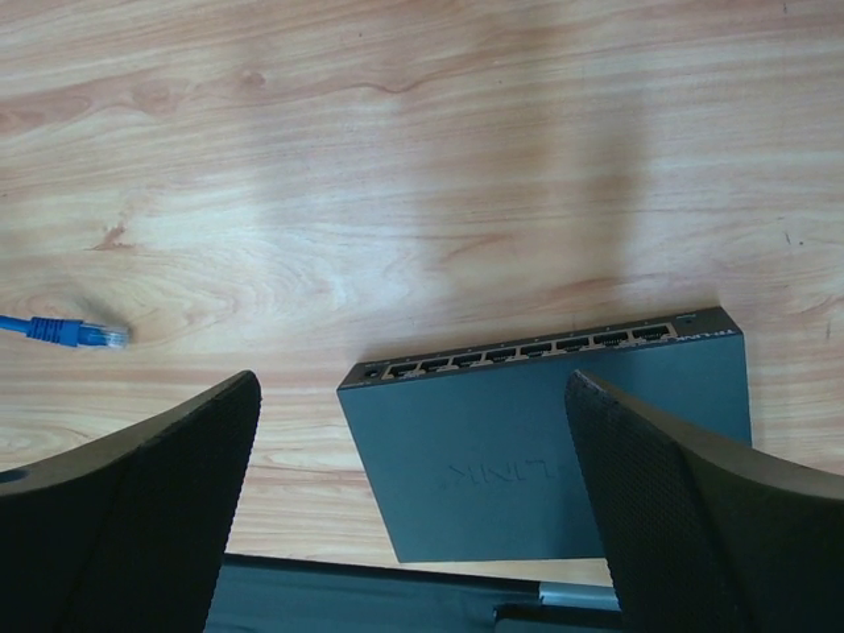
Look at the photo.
Operator: What distance along the pointing axis separates the jaws from the port located at (x=532, y=350) (cm)? A rough figure will do.
Robot: about 5 centimetres
Operator: Could you tell me how far to the left or right the port located at (x=532, y=350) is from the fingers (cm)? A rough figure will do.
Robot: 5 centimetres right
